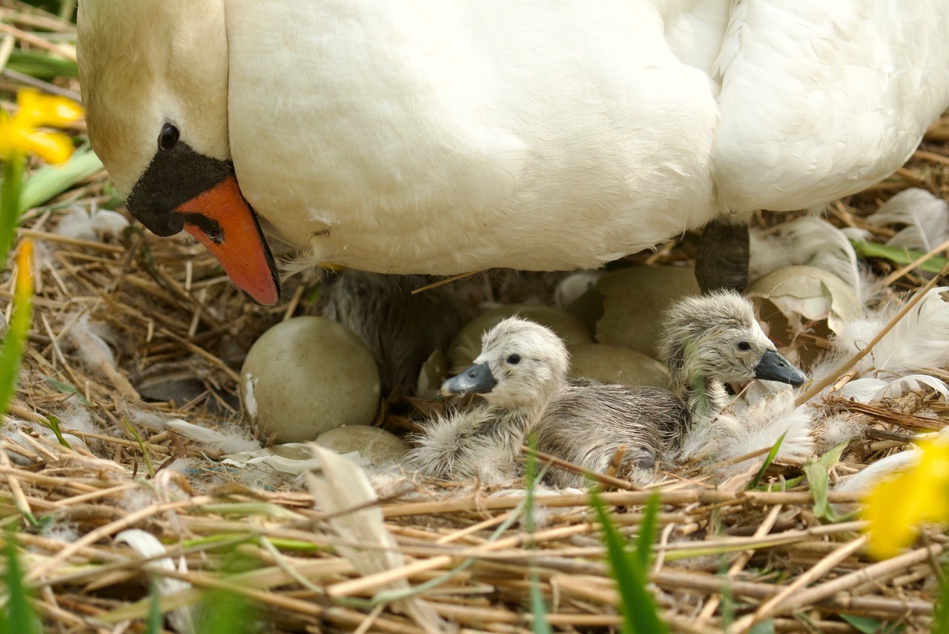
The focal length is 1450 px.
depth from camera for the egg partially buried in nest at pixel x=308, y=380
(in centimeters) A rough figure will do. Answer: 79 cm
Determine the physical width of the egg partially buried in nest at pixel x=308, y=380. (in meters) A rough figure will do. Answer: 0.08 m
